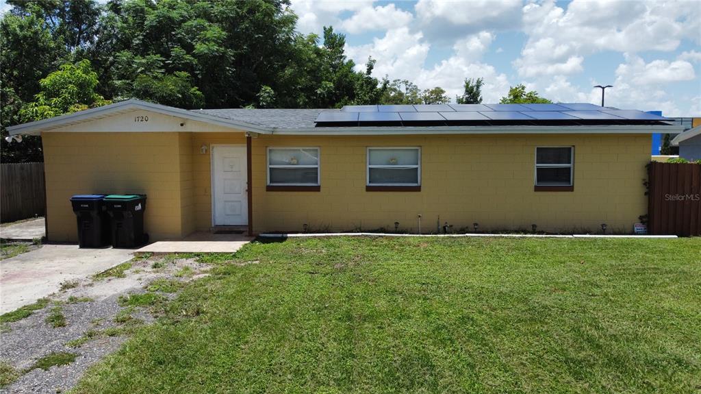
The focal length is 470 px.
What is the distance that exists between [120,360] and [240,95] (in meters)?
20.8

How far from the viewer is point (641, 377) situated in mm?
3936

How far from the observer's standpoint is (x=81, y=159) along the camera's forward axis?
10.4 meters

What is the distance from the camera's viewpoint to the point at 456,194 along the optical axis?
36.3 feet

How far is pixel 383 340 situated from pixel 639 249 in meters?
6.68

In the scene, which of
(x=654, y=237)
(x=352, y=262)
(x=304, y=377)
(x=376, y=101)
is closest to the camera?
(x=304, y=377)

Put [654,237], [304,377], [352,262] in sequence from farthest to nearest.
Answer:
[654,237]
[352,262]
[304,377]

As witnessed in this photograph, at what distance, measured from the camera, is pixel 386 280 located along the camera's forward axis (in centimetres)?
675

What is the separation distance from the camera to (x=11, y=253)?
9.32 metres

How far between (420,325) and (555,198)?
7.36 meters

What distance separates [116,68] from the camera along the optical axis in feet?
70.3

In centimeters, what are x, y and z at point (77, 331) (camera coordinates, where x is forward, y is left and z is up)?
(512, 298, -146)

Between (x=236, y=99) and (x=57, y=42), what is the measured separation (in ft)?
29.5

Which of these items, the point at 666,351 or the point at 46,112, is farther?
the point at 46,112

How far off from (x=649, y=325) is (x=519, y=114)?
745 cm

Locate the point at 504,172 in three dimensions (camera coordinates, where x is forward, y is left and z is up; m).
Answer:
(10.95, -3.60, 0.58)

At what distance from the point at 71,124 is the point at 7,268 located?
353 cm

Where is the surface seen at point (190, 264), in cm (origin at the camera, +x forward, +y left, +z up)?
(819, 279, -117)

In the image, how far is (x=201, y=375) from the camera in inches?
158

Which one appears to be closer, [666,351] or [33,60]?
[666,351]

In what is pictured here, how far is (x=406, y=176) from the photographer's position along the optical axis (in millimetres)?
11211

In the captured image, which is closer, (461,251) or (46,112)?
(461,251)

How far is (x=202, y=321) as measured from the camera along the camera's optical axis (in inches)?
207
